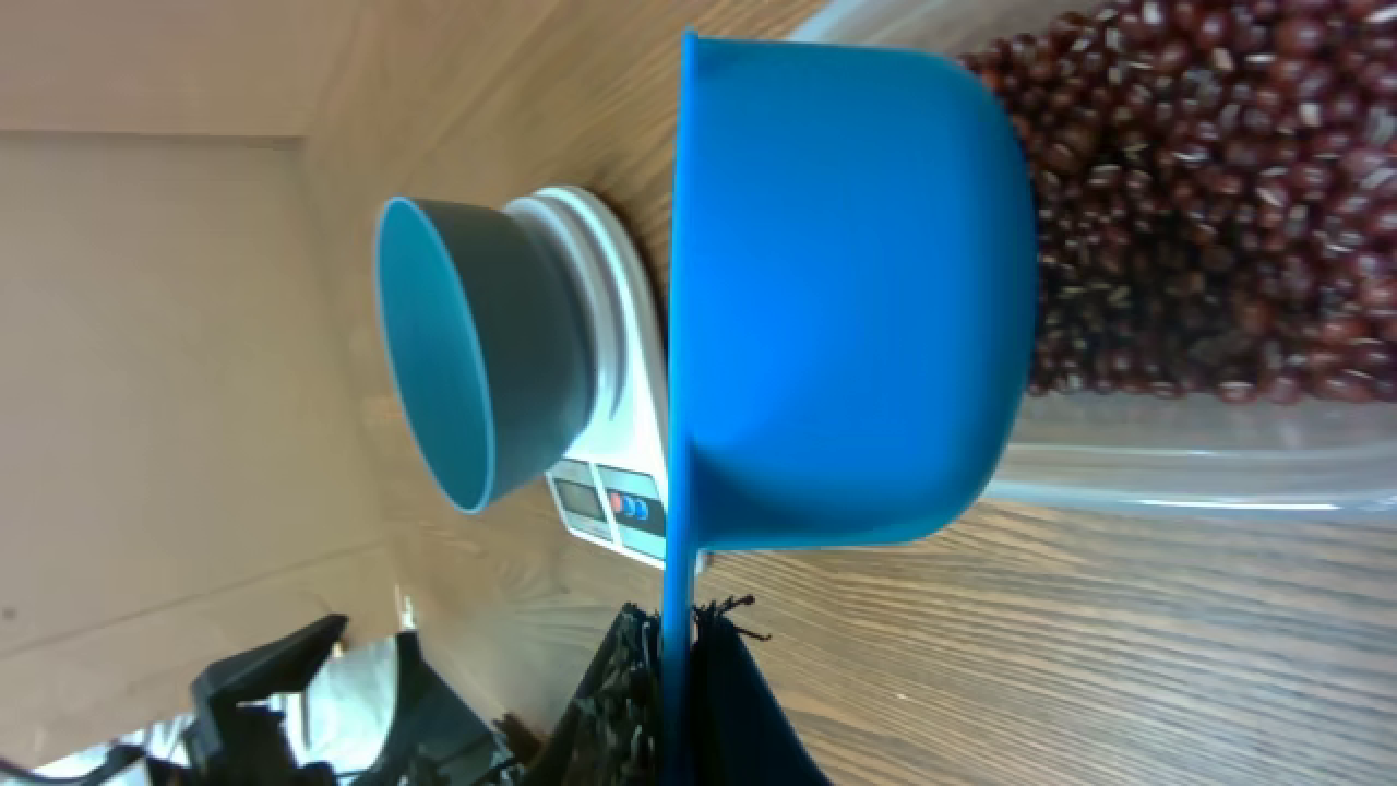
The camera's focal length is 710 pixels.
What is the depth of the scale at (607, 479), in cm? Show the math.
True size ≈ 21.6 cm
Edge pixels: (570, 186), (627, 555)
Apparent size = sqrt((627 - 570)^2 + (555 - 186)^2) = 373 px
Distance from the camera = focal length * true size / apparent size = 710 * 21.6 / 373 = 41.1 cm
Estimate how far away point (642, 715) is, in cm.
6.6
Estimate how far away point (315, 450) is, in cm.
103.4
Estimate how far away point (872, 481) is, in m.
0.10
